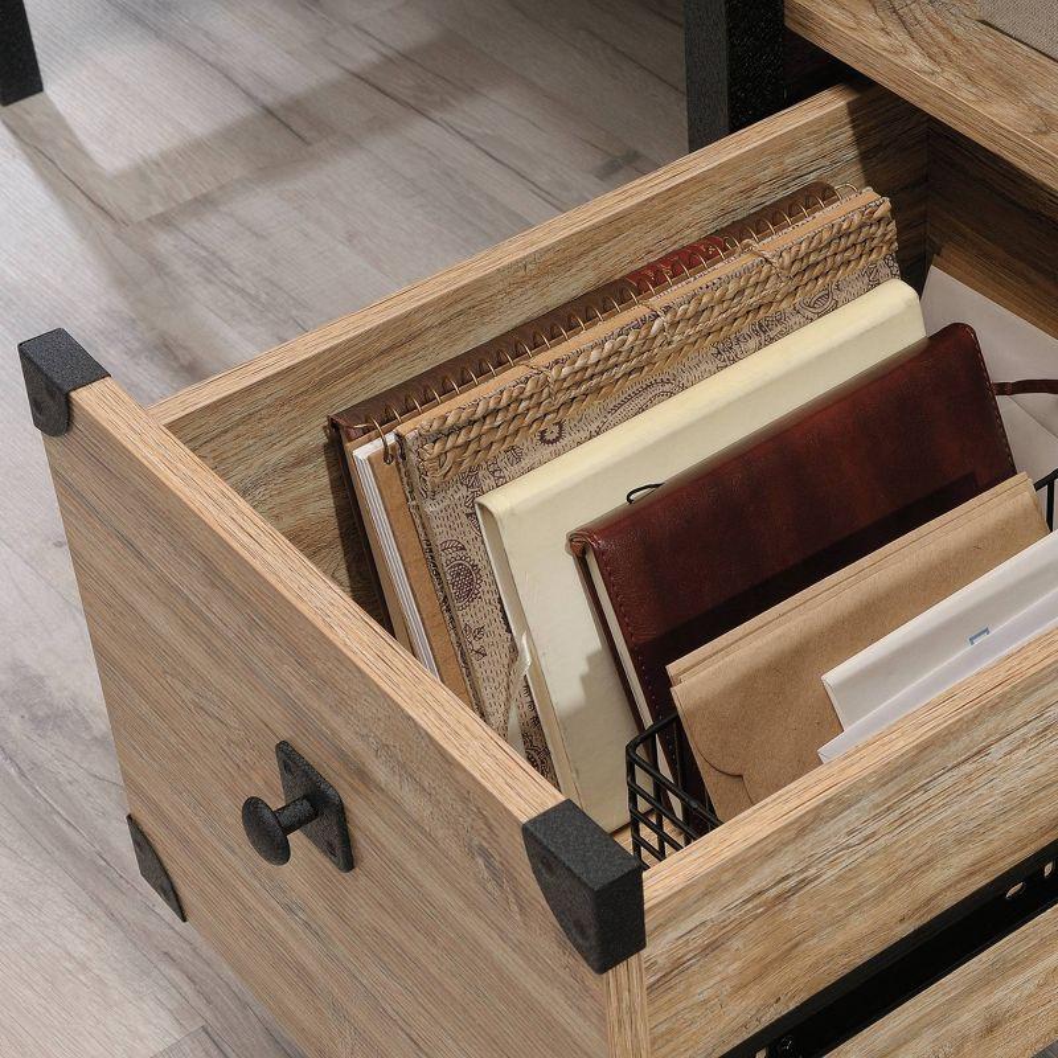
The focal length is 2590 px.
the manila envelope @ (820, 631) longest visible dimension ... 18.7 centimetres
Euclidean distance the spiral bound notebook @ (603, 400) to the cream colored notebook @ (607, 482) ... 3.8 centimetres
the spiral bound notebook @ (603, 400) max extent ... 26.5 centimetres
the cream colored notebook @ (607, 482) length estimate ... 24.7 centimetres
